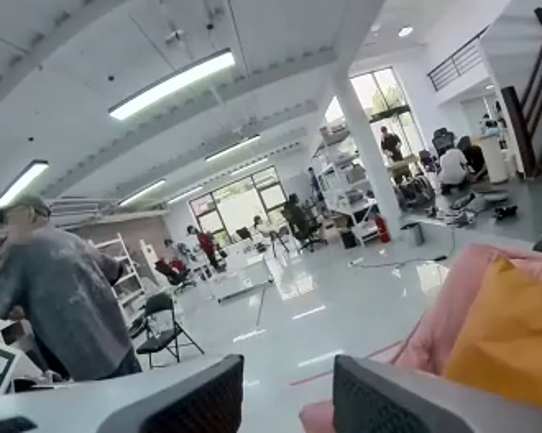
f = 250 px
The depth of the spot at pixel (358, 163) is 13.2 ft.
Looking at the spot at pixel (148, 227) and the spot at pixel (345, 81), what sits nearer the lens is the spot at pixel (345, 81).
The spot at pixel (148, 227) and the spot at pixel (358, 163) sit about 13.6 ft from each other.
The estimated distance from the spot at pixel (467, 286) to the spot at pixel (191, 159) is 15.8 ft.
